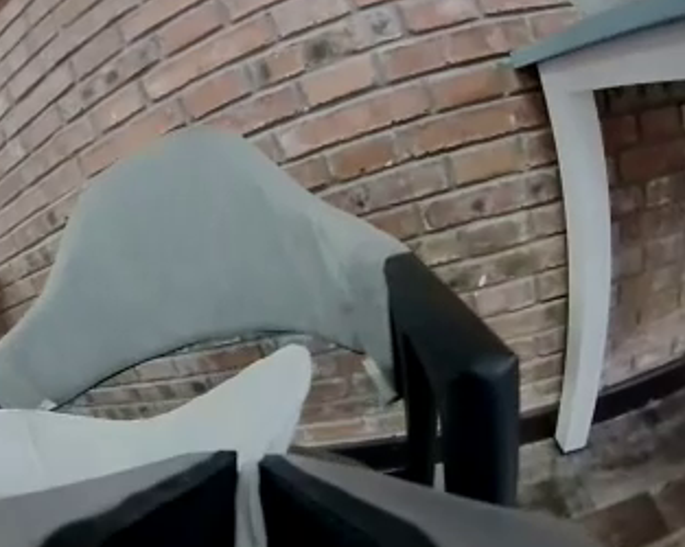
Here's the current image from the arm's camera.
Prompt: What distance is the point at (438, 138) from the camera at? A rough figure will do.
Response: About 505 millimeters.

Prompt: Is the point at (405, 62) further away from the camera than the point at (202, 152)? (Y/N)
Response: Y.

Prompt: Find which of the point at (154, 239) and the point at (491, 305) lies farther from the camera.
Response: The point at (491, 305).

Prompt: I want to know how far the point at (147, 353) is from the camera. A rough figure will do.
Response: About 374 millimeters.

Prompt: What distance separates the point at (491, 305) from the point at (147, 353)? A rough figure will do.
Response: About 565 millimeters.

